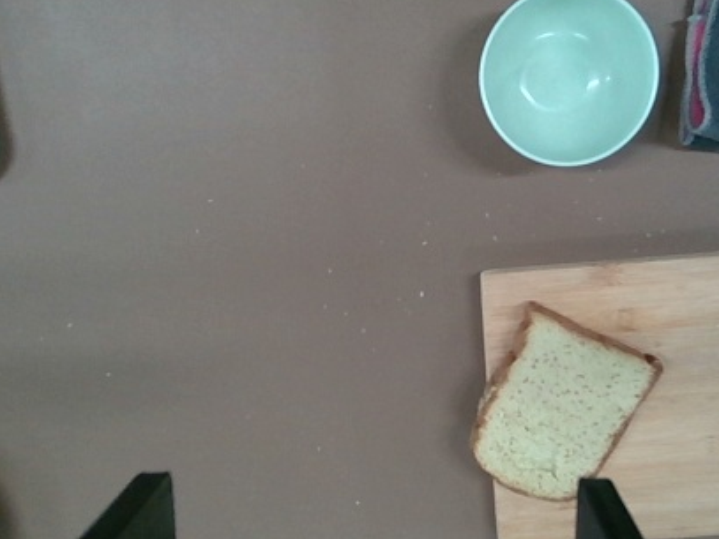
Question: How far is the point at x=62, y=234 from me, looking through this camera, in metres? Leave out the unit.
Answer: 0.563

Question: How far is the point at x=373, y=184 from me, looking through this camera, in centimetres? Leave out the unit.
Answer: 52.7

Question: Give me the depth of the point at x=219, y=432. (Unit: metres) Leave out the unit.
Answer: 0.589

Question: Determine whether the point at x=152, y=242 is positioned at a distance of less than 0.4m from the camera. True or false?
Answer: false

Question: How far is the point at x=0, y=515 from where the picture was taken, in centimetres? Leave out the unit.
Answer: 62.8

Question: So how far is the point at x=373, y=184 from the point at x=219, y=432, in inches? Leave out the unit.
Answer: 9.6

